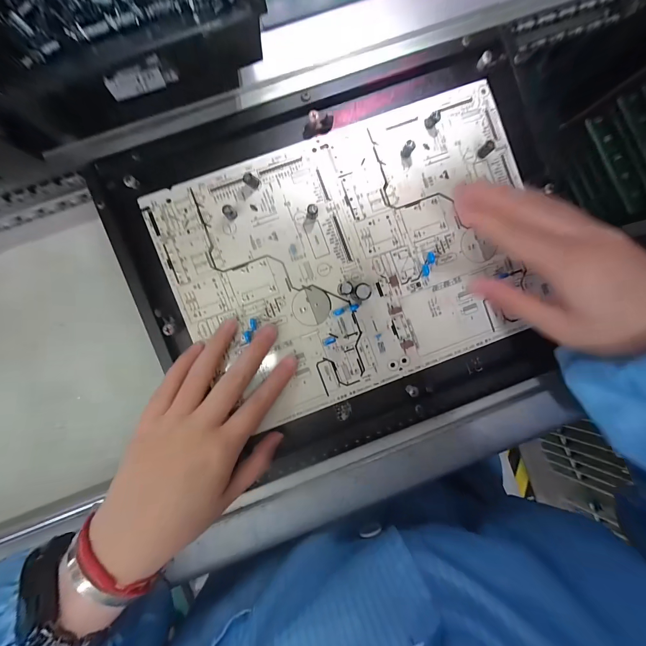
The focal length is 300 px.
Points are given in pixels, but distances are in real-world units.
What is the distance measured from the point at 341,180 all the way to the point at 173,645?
34.7 centimetres

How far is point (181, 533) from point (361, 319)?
183 mm

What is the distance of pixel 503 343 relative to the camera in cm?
24.4

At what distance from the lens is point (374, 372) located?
0.240 m

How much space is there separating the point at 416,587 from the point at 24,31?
0.408 m

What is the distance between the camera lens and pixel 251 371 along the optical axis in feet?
0.696

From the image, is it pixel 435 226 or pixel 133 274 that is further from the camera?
pixel 435 226

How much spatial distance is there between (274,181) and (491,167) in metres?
0.173

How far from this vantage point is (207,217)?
22.9cm

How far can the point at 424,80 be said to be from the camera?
23.6cm

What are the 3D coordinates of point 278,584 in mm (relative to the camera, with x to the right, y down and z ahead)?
(-30, 175, 202)

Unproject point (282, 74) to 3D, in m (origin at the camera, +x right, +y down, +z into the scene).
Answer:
(-0.030, -0.186, 0.225)

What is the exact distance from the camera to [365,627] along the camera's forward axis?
172 millimetres

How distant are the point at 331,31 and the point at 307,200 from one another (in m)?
0.127

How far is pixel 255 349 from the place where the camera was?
0.711 ft

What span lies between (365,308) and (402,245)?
58 millimetres

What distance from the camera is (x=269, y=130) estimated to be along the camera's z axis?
0.232 m

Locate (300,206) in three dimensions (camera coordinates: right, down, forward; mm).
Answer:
(-17, -90, 233)

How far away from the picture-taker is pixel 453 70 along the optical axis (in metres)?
0.236

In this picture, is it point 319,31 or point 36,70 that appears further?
point 319,31
